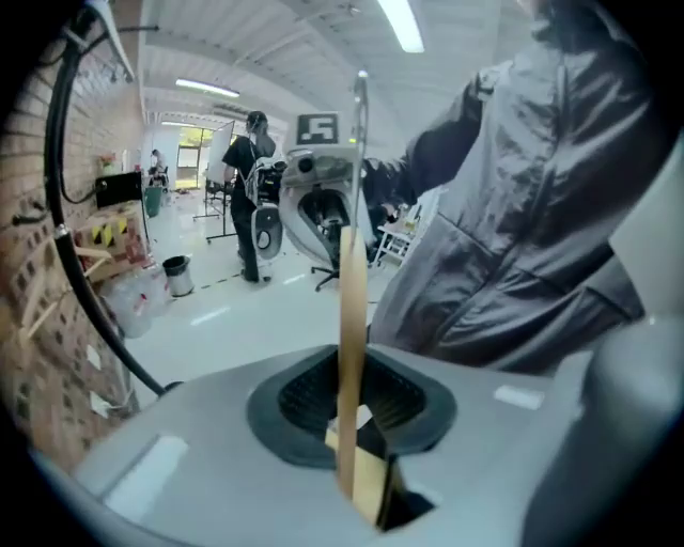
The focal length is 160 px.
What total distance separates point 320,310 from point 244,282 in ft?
2.836

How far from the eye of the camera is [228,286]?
1.423 metres

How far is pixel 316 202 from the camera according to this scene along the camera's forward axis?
20.1 centimetres

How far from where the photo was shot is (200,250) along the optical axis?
1.738m

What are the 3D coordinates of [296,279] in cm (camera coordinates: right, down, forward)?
(-56.5, 11.1, 188.4)

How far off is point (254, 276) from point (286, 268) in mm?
494

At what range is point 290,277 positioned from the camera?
74.12 inches

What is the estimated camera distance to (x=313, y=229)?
0.161m

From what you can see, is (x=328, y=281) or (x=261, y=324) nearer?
(x=261, y=324)

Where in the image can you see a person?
(249, 182)

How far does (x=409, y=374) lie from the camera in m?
0.069

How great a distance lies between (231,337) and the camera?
1.021 m

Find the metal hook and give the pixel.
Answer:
(361,106)

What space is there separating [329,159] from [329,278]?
185.4cm

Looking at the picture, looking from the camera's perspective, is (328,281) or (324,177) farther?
(328,281)

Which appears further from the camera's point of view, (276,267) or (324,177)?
(276,267)

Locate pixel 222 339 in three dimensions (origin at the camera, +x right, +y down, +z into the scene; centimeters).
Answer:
(-89.5, 51.3, 97.8)

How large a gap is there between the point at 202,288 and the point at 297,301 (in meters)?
0.967

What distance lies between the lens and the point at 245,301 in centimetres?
135.2
